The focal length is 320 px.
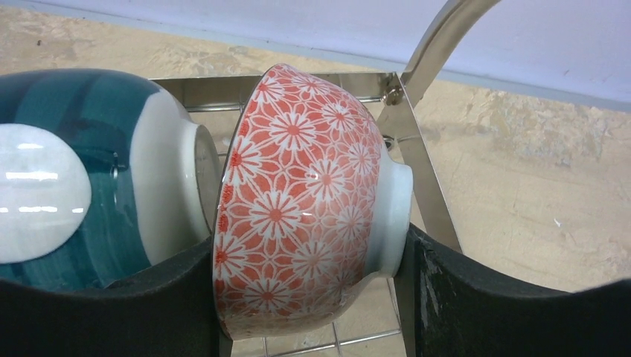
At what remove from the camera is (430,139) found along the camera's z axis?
0.301m

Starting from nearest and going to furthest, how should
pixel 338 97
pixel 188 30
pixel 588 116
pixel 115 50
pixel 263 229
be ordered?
pixel 263 229 → pixel 338 97 → pixel 115 50 → pixel 188 30 → pixel 588 116

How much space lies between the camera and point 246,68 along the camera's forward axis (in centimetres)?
29.9

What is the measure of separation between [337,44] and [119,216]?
29.7 cm

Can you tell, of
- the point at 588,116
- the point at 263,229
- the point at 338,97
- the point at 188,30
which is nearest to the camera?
the point at 263,229

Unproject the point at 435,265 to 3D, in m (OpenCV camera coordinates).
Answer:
(0.030, 0.022, 0.085)

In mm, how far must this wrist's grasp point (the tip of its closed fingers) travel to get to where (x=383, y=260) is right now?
49

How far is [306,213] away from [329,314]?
3.5cm

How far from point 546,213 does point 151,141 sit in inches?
12.53

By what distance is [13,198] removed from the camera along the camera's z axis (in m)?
0.091

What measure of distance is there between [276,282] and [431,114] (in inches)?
10.74

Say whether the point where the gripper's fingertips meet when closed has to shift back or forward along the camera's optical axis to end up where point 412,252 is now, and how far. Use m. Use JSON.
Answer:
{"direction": "back", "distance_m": 0.046}

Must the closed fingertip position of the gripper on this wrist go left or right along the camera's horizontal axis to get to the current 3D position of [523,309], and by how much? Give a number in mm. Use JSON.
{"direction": "right", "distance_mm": 32}

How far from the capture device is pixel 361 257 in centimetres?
9.8

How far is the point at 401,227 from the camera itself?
0.105m

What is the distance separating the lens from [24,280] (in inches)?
3.66

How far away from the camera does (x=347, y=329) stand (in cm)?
22.3

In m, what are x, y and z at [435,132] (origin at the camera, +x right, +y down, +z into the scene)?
(0.108, -0.049, 0.305)

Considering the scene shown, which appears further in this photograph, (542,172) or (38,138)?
(542,172)

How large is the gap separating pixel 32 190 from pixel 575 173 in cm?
39.9

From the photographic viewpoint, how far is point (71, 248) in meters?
0.096

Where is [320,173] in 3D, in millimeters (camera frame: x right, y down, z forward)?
(0, -3, 90)

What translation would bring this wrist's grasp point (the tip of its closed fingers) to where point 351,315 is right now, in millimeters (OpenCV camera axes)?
(23, 78, 78)

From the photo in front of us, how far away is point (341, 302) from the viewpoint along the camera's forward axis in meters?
0.100

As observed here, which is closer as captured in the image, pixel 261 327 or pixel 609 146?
pixel 261 327

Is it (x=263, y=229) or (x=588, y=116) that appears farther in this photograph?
(x=588, y=116)

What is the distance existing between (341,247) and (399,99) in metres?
0.169
